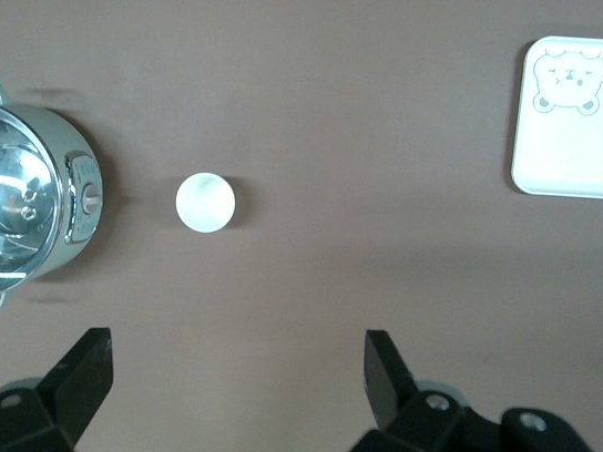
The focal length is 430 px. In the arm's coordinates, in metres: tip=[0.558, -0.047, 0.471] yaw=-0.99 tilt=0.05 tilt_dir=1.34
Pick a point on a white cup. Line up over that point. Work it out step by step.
White cup: pixel (206, 196)
Where the gripper would land: (269, 215)
Offset right in the picture ≈ -0.079 m
Offset up in the picture ≈ 0.034 m
Picture right, in the arm's axes = (cos(yaw), sin(yaw)) = (cos(-0.99), sin(-0.99)) = (0.549, -0.836)
Picture up, in the arm's axes = (-sin(yaw), cos(yaw)) = (0.836, 0.549)
Move = offset right × picture right + offset up × picture up = -0.079 × (0.549, -0.836) + 0.034 × (0.836, 0.549) = (-0.015, 0.085) m
Goal = tip + move = (0.558, -0.047) + (-0.015, 0.085) = (0.543, 0.038) m
Distance to move = √((-0.015)² + 0.085²) = 0.086 m
Lined up before moving (within 0.02 m)? 0.086 ≥ 0.02, so no
